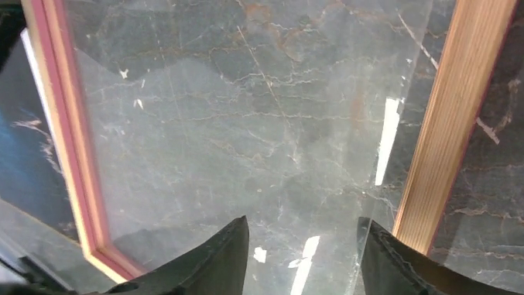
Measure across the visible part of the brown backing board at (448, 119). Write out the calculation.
Real size ~ 2.0 cm
Endpoints: (425, 111), (473, 128)
Size in pixels = sqrt((473 - 425)**2 + (128 - 111)**2) = 51 px
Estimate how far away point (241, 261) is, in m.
0.132
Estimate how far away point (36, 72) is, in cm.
31.9
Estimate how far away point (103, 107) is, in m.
0.285
